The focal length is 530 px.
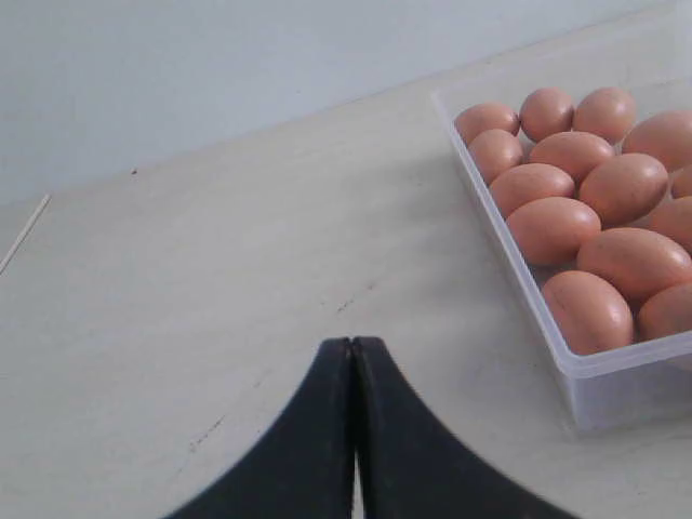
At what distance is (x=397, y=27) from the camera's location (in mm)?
616

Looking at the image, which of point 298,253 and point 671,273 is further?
point 298,253

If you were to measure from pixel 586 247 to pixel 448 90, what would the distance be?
0.197 meters

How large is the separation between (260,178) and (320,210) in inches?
4.51

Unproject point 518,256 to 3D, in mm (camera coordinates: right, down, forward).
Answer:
(87, 11, 267)

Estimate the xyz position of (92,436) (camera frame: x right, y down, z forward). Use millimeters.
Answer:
(-158, 126, 337)

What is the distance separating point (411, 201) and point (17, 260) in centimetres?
41.0

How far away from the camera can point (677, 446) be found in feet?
0.807

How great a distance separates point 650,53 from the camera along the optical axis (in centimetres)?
44.4

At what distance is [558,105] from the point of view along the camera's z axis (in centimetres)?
41.6

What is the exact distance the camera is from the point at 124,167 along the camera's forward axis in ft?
2.202

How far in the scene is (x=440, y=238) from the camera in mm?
400

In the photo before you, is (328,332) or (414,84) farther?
(414,84)

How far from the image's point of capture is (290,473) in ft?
0.224

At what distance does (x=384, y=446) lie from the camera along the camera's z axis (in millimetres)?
75

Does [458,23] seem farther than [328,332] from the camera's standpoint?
Yes

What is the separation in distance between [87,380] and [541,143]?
1.201 ft

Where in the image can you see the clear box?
(593, 387)
